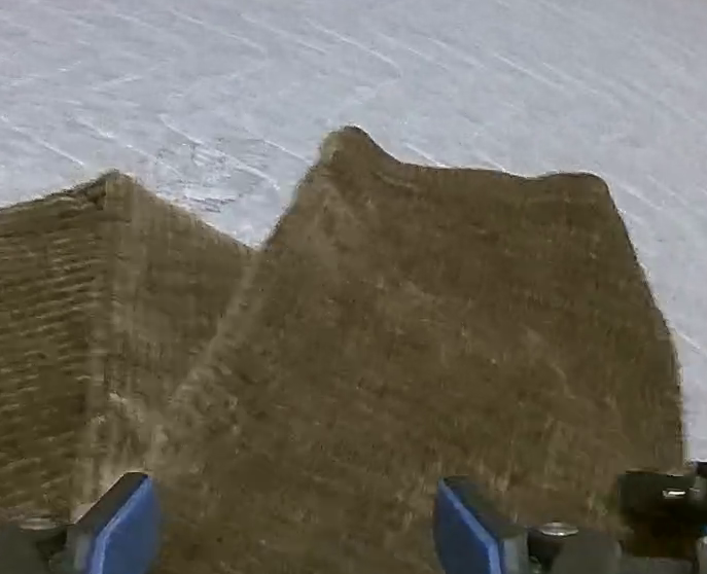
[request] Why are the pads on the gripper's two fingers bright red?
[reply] The pads on the gripper's fingers are blue, not red.
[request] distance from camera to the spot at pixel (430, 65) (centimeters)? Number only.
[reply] 59.3
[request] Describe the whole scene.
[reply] A piece of brown fabric lies partly folded on a pale grey surface with faint streaks. Its left part shows a ribbed texture, while the larger part on the right looks smoother. Two gripper fingers with blue pads reach in from the bottom edge, and a dark object is partly visible at the lower right.
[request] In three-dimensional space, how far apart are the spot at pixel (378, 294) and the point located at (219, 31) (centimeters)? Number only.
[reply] 29.6
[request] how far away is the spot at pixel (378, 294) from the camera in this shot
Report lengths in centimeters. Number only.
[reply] 35.5
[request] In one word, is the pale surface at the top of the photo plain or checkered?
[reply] Plain
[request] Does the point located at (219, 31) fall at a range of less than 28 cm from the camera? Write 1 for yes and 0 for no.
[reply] 0
